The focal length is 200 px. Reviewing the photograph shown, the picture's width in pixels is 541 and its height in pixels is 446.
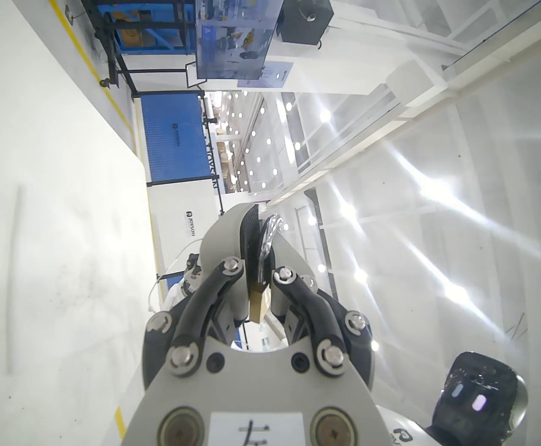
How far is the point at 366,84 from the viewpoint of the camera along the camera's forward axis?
396.9 cm

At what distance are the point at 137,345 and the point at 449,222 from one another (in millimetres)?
7307

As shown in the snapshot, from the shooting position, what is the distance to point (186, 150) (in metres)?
3.18

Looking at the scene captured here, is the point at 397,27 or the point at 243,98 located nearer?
the point at 397,27

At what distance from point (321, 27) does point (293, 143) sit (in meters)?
4.65

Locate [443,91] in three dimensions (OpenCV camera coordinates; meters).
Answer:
(3.896, -2.853, 4.011)

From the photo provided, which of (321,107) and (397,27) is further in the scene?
(321,107)

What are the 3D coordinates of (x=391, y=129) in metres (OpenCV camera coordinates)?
(3.756, -2.752, 5.727)

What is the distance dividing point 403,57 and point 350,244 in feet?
17.65

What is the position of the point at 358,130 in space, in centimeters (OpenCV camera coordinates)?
(288.3, -281.3, 600.4)

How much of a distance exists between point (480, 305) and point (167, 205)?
26.416 feet

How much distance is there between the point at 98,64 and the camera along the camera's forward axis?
1.91m

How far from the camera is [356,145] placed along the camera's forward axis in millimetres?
6043

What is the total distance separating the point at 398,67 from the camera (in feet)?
12.17

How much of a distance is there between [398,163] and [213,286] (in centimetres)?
746.6

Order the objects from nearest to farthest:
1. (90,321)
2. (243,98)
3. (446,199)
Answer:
(90,321) → (446,199) → (243,98)

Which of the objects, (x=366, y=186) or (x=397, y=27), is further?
(x=366, y=186)

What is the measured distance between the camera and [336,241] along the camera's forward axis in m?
7.53

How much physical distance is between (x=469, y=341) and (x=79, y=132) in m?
8.62

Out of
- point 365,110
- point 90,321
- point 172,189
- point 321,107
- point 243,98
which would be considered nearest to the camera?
point 90,321

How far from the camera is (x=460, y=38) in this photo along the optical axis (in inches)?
154.96

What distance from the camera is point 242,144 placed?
26.312ft

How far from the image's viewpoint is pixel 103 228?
0.39 meters
